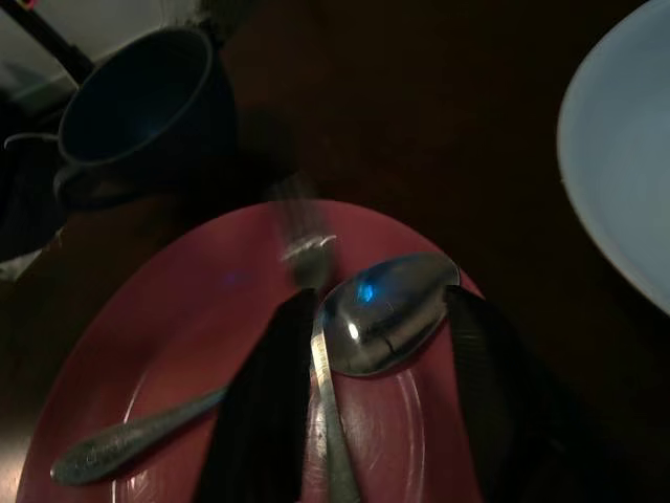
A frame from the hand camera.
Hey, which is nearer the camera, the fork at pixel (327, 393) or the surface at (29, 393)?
fork at pixel (327, 393)
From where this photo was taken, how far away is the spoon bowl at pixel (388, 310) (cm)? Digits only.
16.2
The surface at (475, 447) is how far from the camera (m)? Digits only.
0.079
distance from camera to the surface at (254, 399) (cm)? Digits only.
6.9
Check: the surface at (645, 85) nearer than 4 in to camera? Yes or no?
no
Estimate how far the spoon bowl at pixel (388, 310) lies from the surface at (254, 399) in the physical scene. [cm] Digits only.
9.9
